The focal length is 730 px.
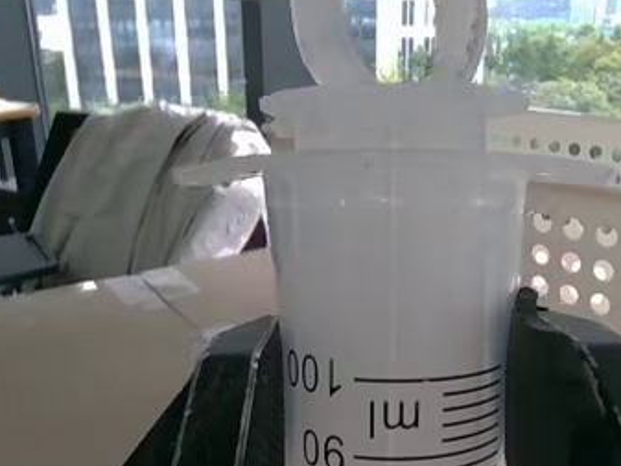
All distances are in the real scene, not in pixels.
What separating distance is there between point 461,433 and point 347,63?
4.9cm

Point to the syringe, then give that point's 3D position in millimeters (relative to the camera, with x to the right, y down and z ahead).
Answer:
[386,415], at (10, 23, 90)

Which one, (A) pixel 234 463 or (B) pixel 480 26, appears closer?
(A) pixel 234 463

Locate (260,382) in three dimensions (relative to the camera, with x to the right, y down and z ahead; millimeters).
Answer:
(-6, 17, 81)

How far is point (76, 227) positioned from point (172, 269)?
59.0 cm

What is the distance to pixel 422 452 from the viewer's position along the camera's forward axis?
9.0 centimetres

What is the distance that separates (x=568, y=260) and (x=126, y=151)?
941mm

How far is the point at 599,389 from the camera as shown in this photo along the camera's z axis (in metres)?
0.071

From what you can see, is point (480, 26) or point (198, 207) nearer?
point (480, 26)

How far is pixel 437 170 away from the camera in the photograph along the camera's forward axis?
85 millimetres

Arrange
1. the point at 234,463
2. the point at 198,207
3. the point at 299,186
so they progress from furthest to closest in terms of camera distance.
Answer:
the point at 198,207 → the point at 299,186 → the point at 234,463

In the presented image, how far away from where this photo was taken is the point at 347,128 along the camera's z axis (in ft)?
0.286

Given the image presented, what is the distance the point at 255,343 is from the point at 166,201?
99.0 centimetres

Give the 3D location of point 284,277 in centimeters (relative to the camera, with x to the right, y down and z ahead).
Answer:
(-0.3, 0.6, 9.5)

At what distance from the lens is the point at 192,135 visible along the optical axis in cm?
108.4

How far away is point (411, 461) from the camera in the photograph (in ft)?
0.296

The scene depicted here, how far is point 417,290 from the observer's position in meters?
0.087

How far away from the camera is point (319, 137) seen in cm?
8.9
